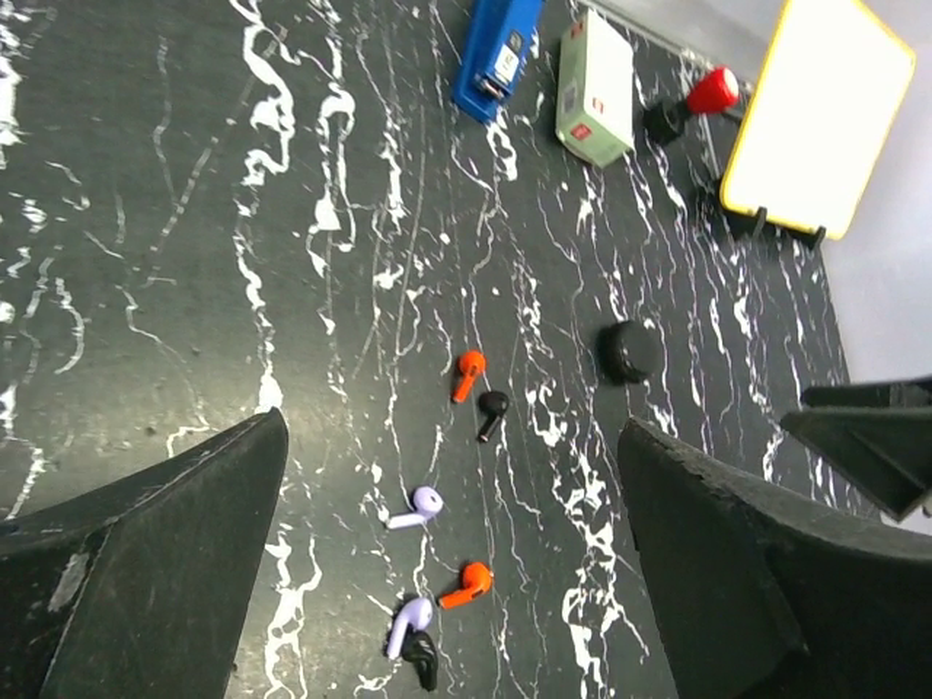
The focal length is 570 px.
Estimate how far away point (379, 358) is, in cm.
31.8
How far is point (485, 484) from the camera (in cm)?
34.4
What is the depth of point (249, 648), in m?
0.25
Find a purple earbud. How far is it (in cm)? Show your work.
Position in the image: (415, 615)
Edges: (387, 644), (430, 601)
Size in the image = sqrt((430 - 387)^2 + (644 - 601)^2) = 61 px
Actual size ≈ 2.9 cm
Distance from the camera = focal length * actual size / size in the image = 570 * 2.9 / 61 = 27.1 cm
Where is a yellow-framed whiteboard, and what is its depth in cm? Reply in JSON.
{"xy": [836, 73], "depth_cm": 55.9}
